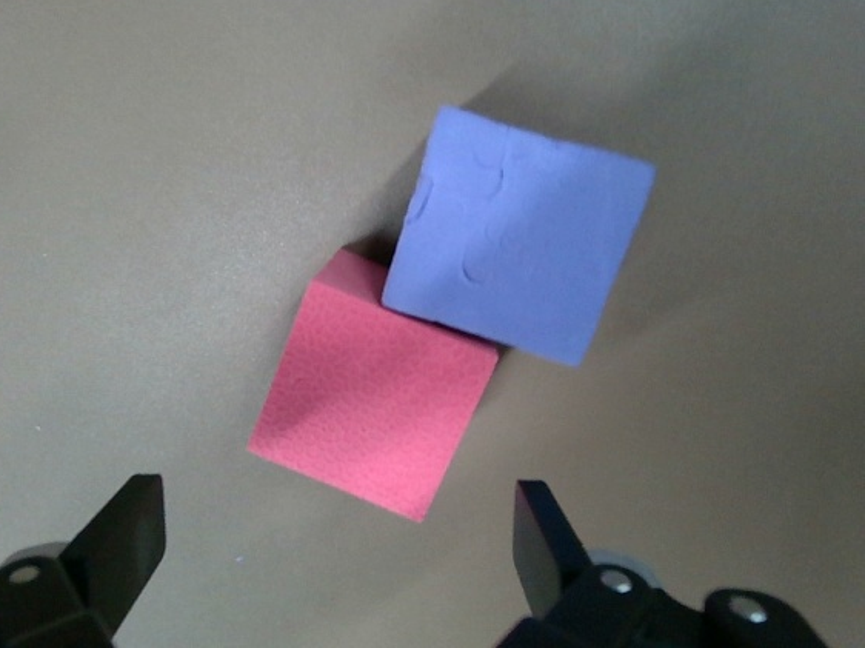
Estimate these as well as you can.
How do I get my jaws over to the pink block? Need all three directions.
right: 1 cm, then up: 3 cm, then forward: 2 cm
